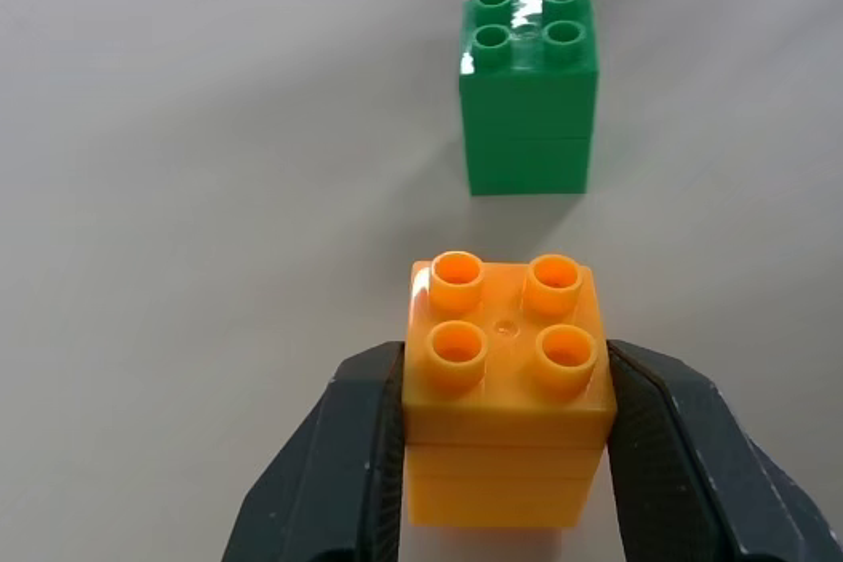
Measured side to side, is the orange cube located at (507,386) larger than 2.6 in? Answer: No
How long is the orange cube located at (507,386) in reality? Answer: Approximately 4.7 cm.
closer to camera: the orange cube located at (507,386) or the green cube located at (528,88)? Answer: The orange cube is nearer the lens.
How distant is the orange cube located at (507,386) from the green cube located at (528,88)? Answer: 8.1 cm or so.
